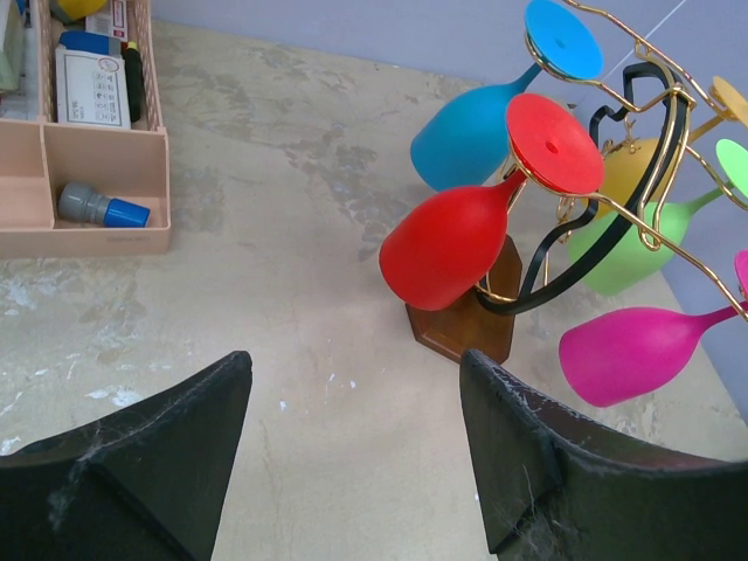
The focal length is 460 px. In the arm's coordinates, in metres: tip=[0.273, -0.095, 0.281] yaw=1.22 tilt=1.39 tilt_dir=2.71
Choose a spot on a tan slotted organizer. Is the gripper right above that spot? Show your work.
Tan slotted organizer: pixel (44, 154)
Spot straight below the gripper: (225, 476)
Error right in the image ≈ -0.173 m
Error up in the image ≈ 0.193 m
Image right, in the arm's axes = (cos(yaw), sin(yaw)) = (cos(1.22), sin(1.22)) = (0.344, 0.939)
Image up, in the arm's axes = (-sin(yaw), cos(yaw)) = (-0.939, 0.344)
Move = error right × image right + error up × image up = -0.173 × (0.344, 0.939) + 0.193 × (-0.939, 0.344) = (-0.241, -0.096) m
Goal = tip + move = (0.273, -0.095) + (-0.241, -0.096) = (0.032, -0.191) m
Distance to move = √((-0.241)² + (-0.096)²) = 0.259 m
Lined up (within 0.02 m)? 0.259 ≥ 0.02, so no
